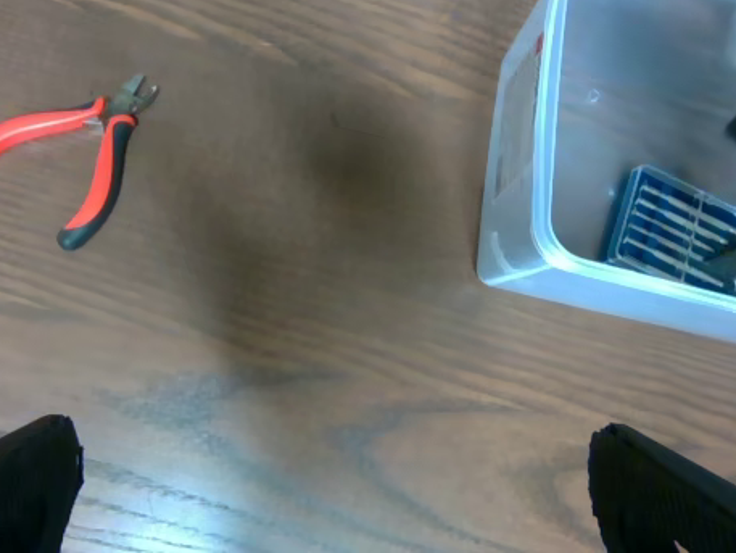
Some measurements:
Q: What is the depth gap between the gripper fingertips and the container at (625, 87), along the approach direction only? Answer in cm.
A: 30.8 cm.
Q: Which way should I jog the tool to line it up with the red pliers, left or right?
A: Left.
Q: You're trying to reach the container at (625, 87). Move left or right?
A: Right.
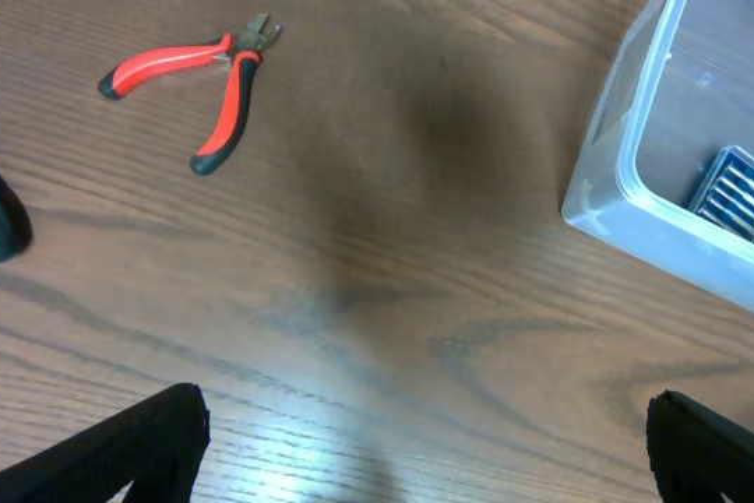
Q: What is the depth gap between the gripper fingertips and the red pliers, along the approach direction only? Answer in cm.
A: 22.1 cm.
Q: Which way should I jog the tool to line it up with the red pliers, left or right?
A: Left.
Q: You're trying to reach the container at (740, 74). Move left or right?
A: Right.
